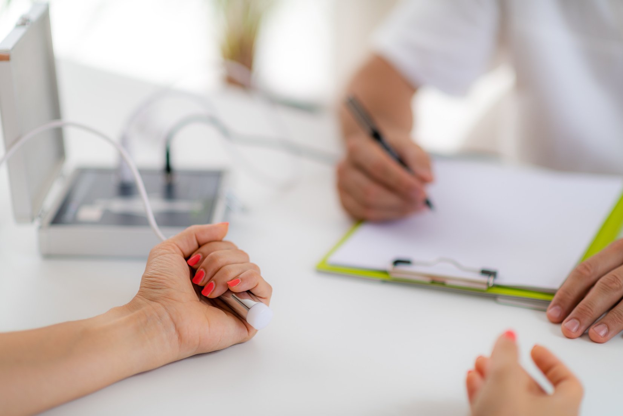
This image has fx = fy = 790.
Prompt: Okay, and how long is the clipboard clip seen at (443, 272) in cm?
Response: 9.1 centimetres

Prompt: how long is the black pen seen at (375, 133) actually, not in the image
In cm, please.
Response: 14.3 centimetres

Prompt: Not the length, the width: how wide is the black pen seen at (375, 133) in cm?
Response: 1.1 centimetres

